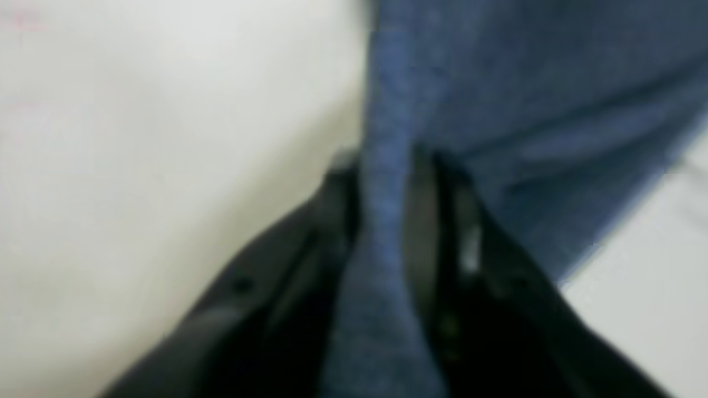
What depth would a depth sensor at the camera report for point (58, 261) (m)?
It's about 0.303 m away.
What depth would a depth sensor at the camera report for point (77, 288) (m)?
It's about 0.296 m away.
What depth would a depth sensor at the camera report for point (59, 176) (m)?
It's about 0.300 m away.
